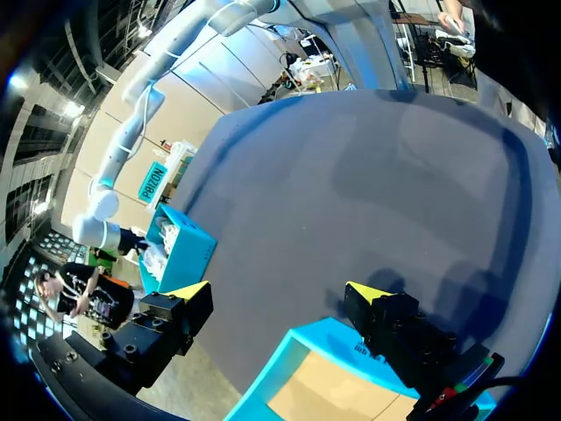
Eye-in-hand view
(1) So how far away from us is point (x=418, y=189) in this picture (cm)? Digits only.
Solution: 28.8
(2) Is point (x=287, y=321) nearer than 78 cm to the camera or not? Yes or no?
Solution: Yes
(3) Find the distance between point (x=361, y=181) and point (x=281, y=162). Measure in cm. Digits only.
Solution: 25.4
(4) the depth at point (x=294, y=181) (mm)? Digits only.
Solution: 480
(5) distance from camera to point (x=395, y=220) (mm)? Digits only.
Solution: 300
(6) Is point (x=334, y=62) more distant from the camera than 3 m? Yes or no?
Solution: No
